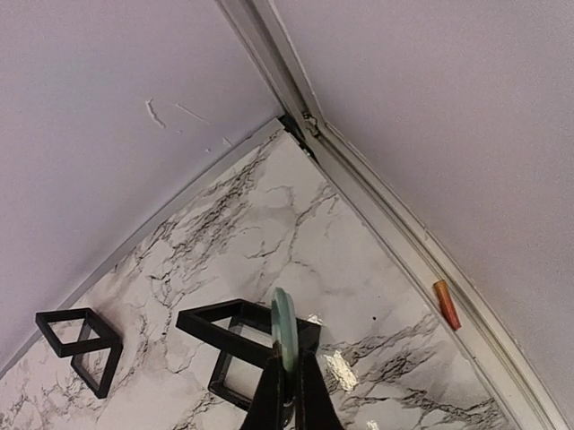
closer one? the point at (439, 328) / the point at (157, 286)
Answer:
the point at (439, 328)
distance from camera to the point at (138, 415)?
Answer:
around 0.23 meters
How far is the point at (108, 417) from where the picture was taken?
Answer:
around 0.24 meters
From where the camera sits, does the point at (421, 187) lie nearer than the point at (401, 236)? (yes/no)
Answer:
yes
How much is the distance from the point at (64, 80) to the point at (421, 187)?
Answer:
around 0.28 meters
What's the straight distance from the point at (401, 236) over to the point at (108, 417)?
Answer:
around 0.35 meters
Give me the range from the camera to the point at (64, 80).
Answer:
around 0.18 meters
